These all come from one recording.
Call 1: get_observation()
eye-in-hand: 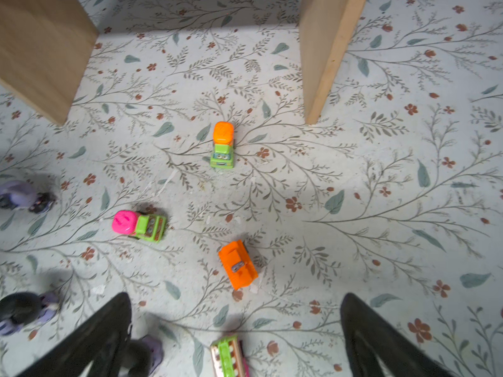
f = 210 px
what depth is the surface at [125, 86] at 33.1 cm.
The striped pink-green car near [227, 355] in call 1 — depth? 18.7 cm.
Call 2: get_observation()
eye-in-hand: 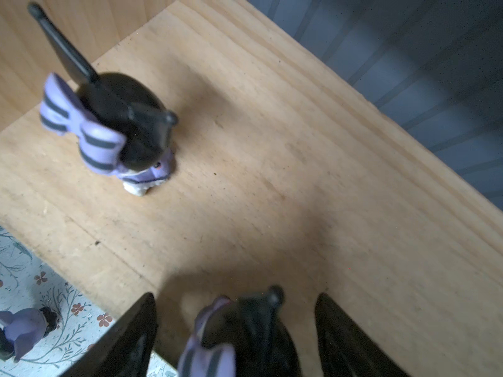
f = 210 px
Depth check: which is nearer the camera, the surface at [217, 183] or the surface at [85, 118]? The surface at [85, 118].
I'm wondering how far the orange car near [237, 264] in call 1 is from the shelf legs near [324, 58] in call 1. 21.4 cm.
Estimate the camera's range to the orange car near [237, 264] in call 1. 21.2 cm.
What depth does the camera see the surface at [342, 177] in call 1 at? 27.3 cm.
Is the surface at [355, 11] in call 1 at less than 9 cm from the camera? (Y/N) N.
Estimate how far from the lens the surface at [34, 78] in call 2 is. 9.2 cm.
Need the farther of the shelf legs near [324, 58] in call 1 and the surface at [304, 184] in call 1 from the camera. The surface at [304, 184] in call 1.
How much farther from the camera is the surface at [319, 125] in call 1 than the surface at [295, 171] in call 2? 16.4 cm.
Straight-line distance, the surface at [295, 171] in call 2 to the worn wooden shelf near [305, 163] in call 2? 0.8 cm.
